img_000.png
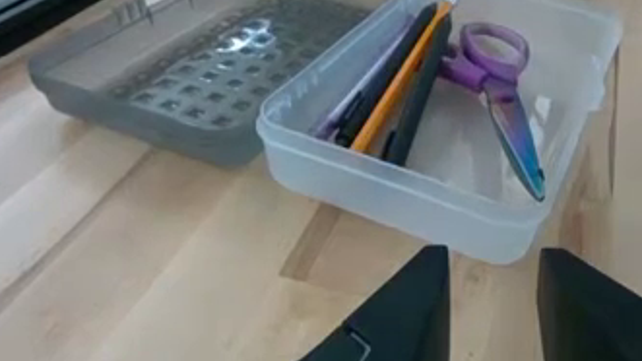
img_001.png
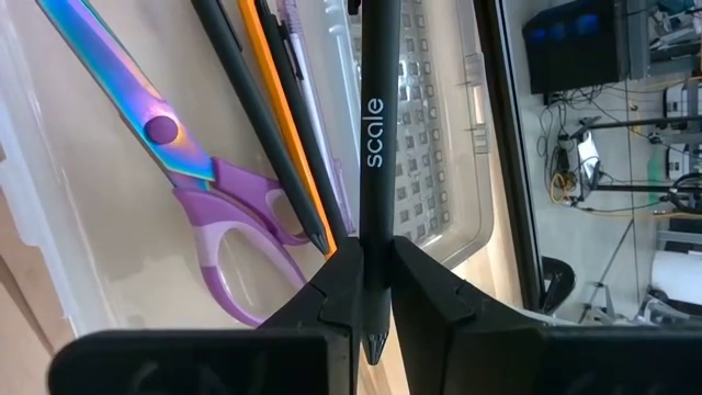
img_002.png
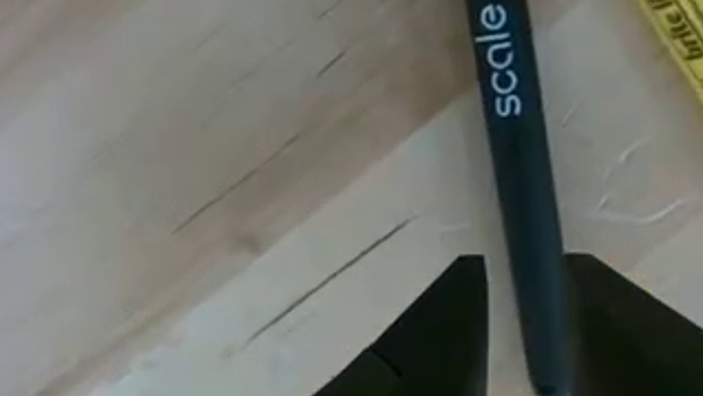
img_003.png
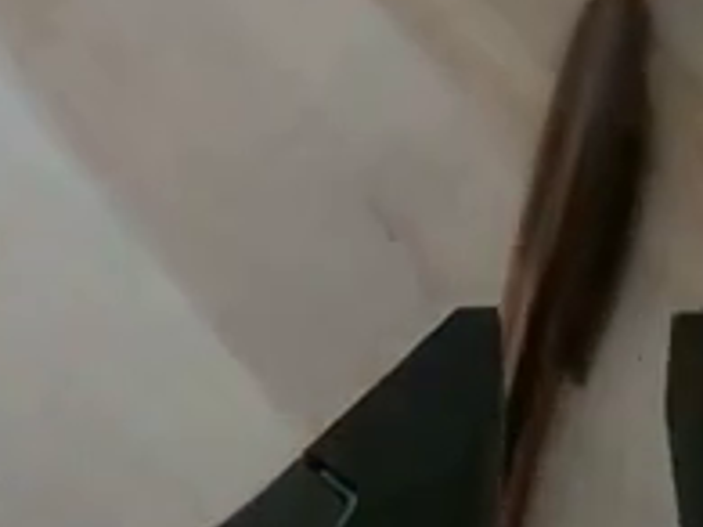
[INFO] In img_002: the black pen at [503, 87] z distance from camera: 112 mm
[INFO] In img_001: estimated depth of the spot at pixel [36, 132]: 128 mm
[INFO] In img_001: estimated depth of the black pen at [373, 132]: 94 mm
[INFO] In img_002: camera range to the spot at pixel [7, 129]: 126 mm
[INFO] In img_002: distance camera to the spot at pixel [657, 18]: 110 mm
